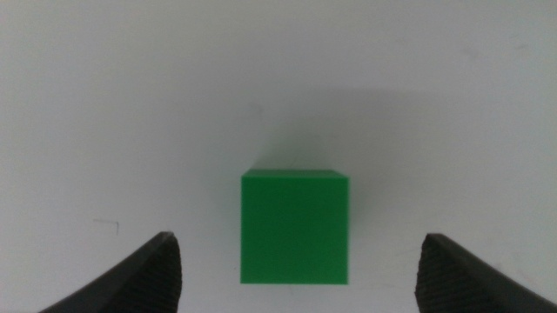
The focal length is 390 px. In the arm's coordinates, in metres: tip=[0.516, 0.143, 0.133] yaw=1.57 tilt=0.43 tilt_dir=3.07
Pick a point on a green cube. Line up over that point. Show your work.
Green cube: at (294, 200)
Spot straight below the gripper: (286, 238)
Gap right in the image ≈ 0.004 m
Gap up in the image ≈ 0.018 m
Image right, in the arm's axes = (cos(yaw), sin(yaw)) = (cos(1.57), sin(1.57)) = (0.001, 1.000)
Image up, in the arm's axes = (-sin(yaw), cos(yaw)) = (-1.000, 0.001)
Move = gap right · image right + gap up · image up = 0.004 · (0.001, 1.000) + 0.018 · (-1.000, 0.001) = (-0.018, 0.004) m
New position = tip + move = (0.516, 0.143) + (-0.018, 0.004) = (0.498, 0.147) m
Distance to move = √((-0.018)² + 0.004²) = 0.018 m
Lined up before moving (within 0.02 m)? 0.018 < 0.02, so yes
